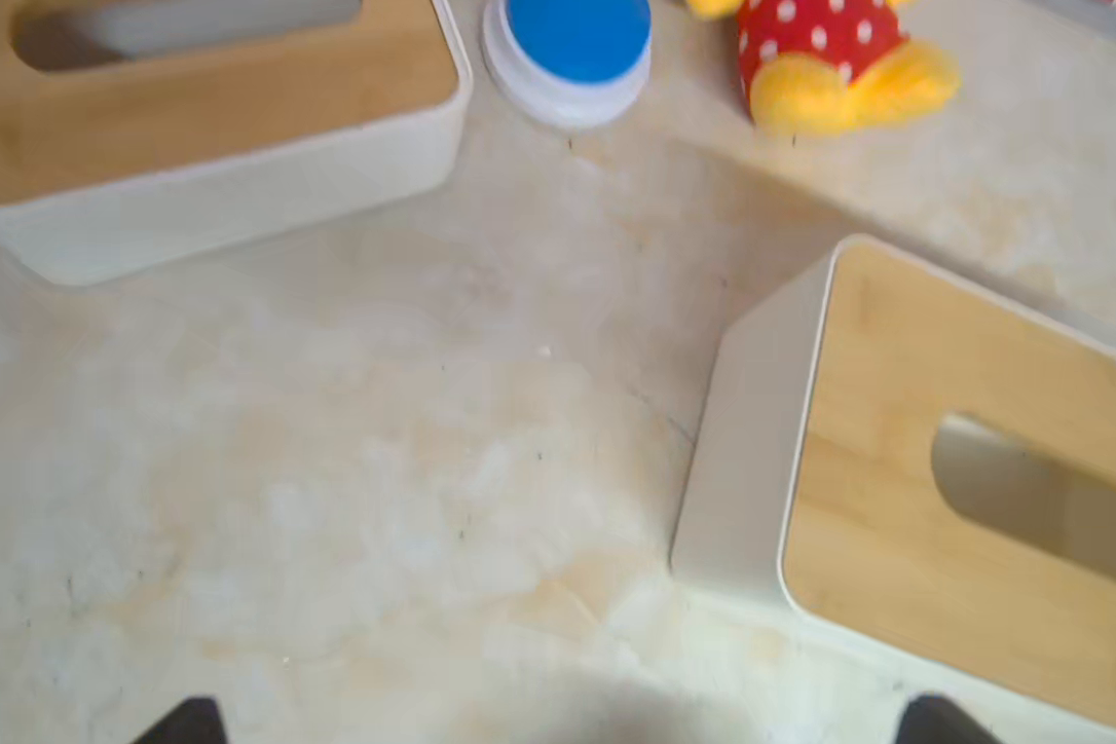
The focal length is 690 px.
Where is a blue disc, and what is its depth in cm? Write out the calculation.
Location: (579, 8)
Edges: (507, 13), (649, 13)
Apparent span = 649 − 507 = 142 px
Real span ≈ 7.1 cm
Distance = focal length × real span ÷ apparent span = 690 × 7.1 ÷ 142 = 34.5 cm
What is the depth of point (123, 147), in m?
0.235
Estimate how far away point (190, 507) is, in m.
0.267
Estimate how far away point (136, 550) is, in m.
0.260
